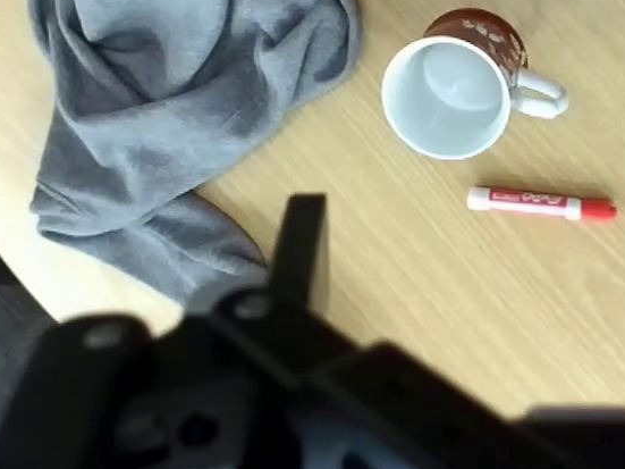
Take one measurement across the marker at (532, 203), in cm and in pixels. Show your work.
Real size ≈ 12.1 cm
Opposite edges: (467, 197), (616, 212)
Size in pixels = √((616 - 467)² + (212 - 197)²) = 150 px
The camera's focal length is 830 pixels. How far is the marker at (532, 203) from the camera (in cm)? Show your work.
Depth = focal length × real size / size in pixels = 830 × 12.1 / 150 = 67.0 cm
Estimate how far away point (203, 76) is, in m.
0.680
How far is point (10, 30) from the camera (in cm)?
77.7
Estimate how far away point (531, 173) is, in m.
0.694
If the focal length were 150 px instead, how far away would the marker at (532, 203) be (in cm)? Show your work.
Depth = focal length × real size / size in pixels = 150 × 12.1 / 150 = 12.1 cm
